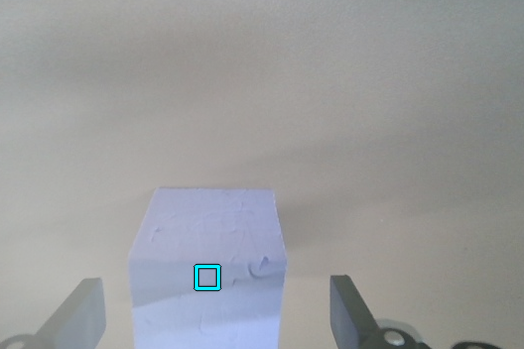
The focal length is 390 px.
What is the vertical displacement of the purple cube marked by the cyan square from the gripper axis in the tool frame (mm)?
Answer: Up: 11 millimetres
